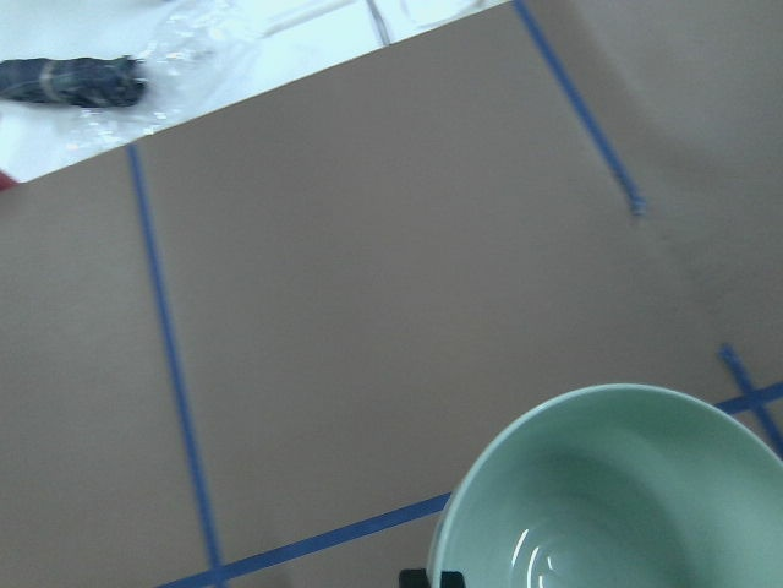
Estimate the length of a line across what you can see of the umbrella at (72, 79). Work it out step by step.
Physical size: about 5.2 cm
Edge pixels: (72, 59), (73, 104)
Size in pixels = sqrt((73 - 72)^2 + (104 - 59)^2) = 45 px
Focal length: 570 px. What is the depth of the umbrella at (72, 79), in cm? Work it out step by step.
Distance = focal length * physical size / size in pixels = 570 * 5.2 / 45 = 65.9 cm
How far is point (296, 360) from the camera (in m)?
0.452
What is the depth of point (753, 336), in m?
0.403
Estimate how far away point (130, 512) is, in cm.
43.3
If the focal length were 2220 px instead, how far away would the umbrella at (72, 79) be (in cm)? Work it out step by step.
Distance = focal length * physical size / size in pixels = 2220 * 5.2 / 45 = 256.5 cm
